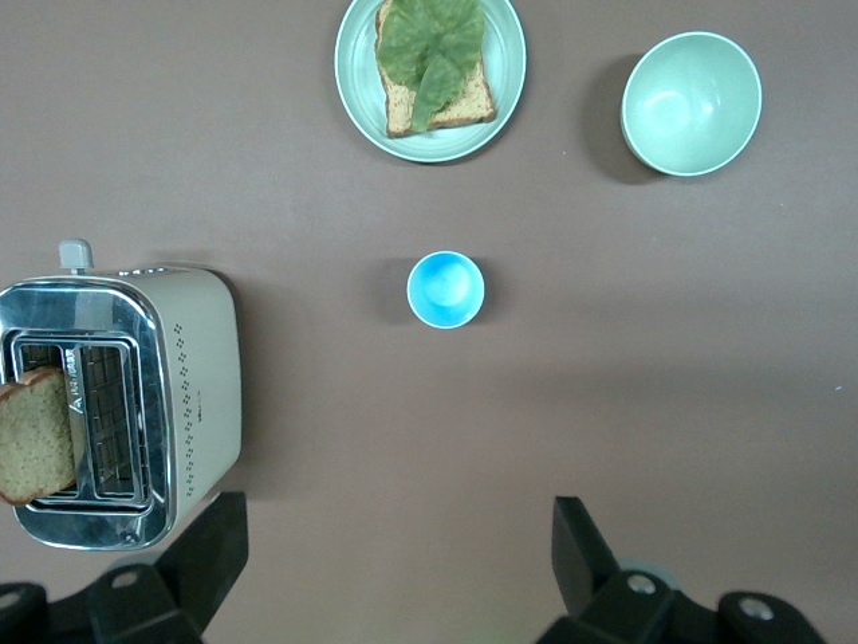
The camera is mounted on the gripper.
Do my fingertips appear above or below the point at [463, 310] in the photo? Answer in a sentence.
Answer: The fingertips appear below the point at [463, 310] in the photo.
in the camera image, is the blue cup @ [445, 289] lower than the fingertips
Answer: No.
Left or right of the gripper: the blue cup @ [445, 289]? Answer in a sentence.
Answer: That's right.
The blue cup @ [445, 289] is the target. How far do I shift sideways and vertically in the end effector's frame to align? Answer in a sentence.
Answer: Move 24 mm right and 68 mm up.
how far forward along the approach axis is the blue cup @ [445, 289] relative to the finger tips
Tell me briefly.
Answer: 434 mm ahead.
